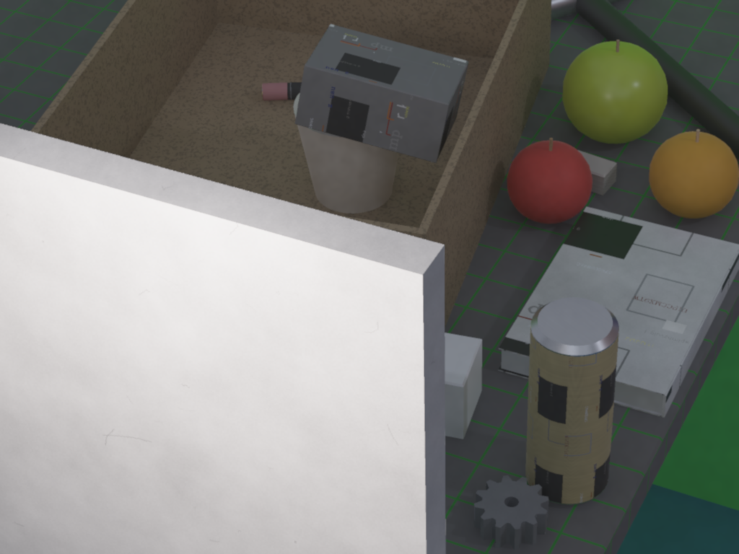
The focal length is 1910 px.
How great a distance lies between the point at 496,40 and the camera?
1605mm

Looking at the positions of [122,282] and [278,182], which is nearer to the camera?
[122,282]

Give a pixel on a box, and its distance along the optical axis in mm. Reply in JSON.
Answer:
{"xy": [381, 92], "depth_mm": 1345}

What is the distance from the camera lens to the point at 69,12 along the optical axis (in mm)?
1701

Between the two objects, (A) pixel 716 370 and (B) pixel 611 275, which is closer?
(B) pixel 611 275

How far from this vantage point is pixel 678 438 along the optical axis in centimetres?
216.4

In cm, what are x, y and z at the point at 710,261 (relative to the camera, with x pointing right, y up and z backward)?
(24.4, 1.1, -136.9)

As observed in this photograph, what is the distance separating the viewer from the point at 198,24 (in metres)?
1.63

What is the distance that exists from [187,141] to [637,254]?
1.263 ft

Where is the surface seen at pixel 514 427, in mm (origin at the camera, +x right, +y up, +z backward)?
(97, -100, -1271)

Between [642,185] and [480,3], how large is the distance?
0.23 metres

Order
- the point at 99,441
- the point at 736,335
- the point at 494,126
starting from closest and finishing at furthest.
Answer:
the point at 99,441 < the point at 494,126 < the point at 736,335

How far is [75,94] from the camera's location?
1.40 m

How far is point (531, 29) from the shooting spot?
1.50m

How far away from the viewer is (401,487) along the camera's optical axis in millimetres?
792

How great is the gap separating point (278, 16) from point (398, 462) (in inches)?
36.43

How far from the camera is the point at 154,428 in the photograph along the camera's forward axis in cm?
84.3

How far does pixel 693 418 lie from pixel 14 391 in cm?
137.0
